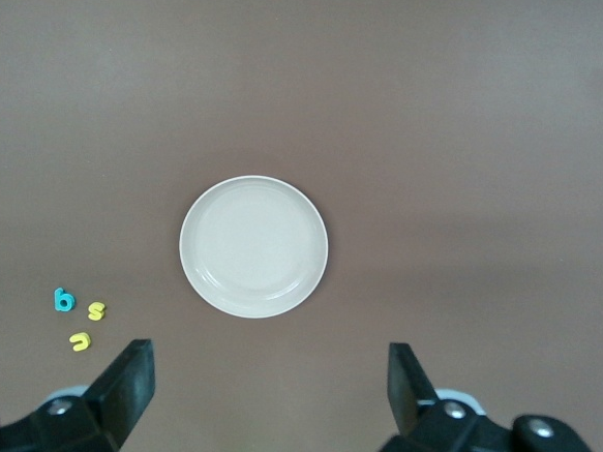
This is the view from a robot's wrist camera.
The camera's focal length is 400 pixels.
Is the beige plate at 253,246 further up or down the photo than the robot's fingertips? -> up
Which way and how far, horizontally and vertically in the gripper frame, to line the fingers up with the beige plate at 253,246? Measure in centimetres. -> left: 5.1 centimetres / down: 4.3 centimetres
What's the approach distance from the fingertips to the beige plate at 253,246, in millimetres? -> 390 millimetres
